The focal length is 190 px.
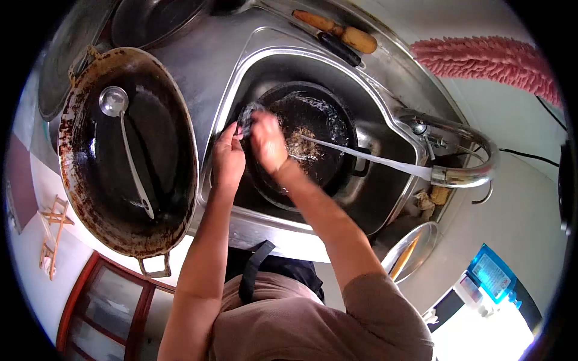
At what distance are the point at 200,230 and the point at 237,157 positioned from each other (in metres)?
0.146

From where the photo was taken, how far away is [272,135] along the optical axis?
0.385 meters

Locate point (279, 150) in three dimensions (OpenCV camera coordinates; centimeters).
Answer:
(-2.6, -8.2, 40.7)

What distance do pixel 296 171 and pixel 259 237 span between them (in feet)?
0.591

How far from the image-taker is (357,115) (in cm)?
55.5

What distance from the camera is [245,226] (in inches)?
16.47

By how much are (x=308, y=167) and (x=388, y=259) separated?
382mm

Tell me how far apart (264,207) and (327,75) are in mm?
499

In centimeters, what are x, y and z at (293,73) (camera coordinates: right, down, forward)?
(0.8, -31.8, 44.7)

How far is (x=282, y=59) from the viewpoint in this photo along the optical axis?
0.431 metres

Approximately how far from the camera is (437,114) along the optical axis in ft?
1.294

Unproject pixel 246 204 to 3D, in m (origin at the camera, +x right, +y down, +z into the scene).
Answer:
(-0.163, 0.063, 0.675)

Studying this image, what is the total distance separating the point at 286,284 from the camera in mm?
424

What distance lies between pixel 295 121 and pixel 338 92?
0.517ft

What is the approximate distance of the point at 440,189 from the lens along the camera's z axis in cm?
46.3

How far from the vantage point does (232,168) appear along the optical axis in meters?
0.317

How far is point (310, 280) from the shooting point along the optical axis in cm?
49.5
